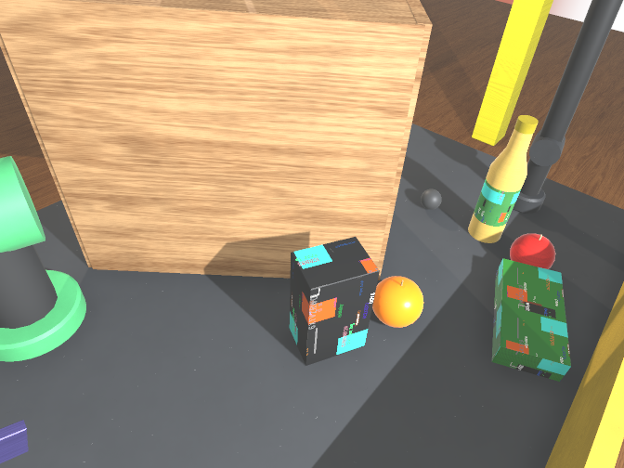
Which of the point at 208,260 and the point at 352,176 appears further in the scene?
the point at 208,260

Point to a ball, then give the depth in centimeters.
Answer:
[431,199], 86.3 centimeters

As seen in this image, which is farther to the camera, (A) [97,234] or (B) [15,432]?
(A) [97,234]

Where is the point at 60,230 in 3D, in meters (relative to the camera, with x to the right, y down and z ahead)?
(-0.429, -0.006, 0.800)

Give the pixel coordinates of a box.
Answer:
(530,320)

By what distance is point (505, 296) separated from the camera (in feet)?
2.218

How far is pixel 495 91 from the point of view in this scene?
2190 millimetres

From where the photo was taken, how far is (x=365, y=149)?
22.78 inches

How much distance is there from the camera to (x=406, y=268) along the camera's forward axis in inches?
30.16

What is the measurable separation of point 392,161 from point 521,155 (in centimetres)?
26.4

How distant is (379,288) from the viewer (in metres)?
0.654

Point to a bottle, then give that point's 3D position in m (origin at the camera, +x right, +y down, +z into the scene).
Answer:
[502,184], at (0.313, -0.081, 0.741)

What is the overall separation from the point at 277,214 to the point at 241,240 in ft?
0.242

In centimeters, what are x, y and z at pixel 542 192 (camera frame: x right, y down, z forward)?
(45.6, -8.2, 89.0)

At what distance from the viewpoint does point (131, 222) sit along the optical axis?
66.9 centimetres

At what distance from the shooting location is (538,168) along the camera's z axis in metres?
0.841

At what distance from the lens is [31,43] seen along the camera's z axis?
0.504 metres

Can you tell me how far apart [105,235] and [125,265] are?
6.3 centimetres

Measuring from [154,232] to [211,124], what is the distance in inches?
8.18
